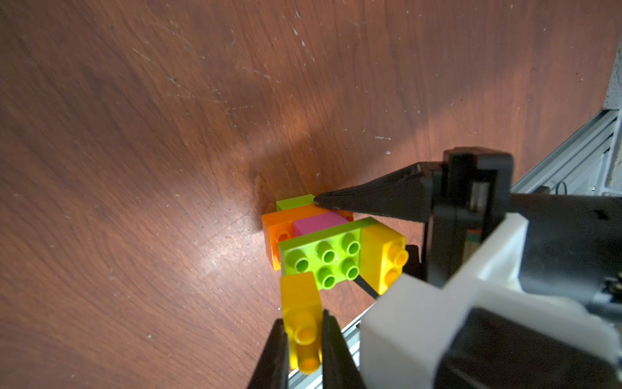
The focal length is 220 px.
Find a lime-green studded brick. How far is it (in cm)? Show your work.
Pixel: (325, 252)
Edge pixels: (325, 229), (339, 282)
Apparent size = √((339 − 325)² + (282 − 229)²) = 55 px
Real size ≈ 3.4 cm
Depth = focal length × real size ÷ apparent size = 220 × 3.4 ÷ 55 = 13.6 cm
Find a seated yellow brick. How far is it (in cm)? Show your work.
Pixel: (383, 242)
Edge pixels: (360, 257), (407, 260)
Apparent size = √((407 − 360)² + (260 − 257)²) = 47 px
Real size ≈ 2.7 cm
Depth = focal length × real size ÷ apparent size = 220 × 2.7 ÷ 47 = 12.6 cm
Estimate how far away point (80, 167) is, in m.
0.125
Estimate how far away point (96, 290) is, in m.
0.149
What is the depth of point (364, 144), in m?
0.191
